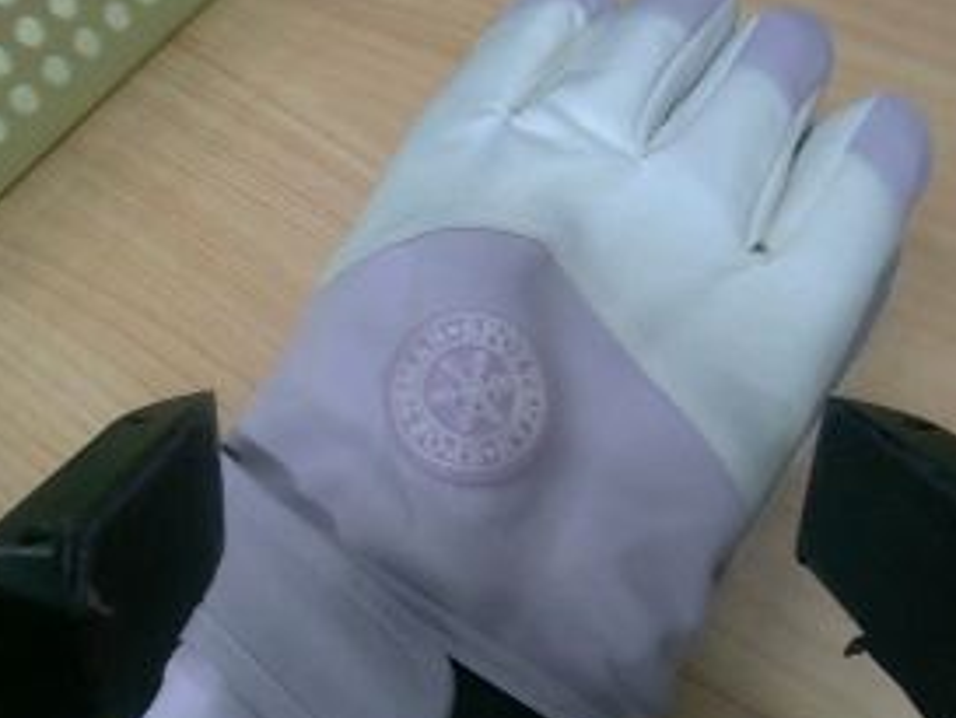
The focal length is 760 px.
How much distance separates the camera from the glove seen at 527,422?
0.129 meters
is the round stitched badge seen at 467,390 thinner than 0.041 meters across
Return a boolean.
true
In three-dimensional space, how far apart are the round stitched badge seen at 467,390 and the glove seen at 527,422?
0.011 meters
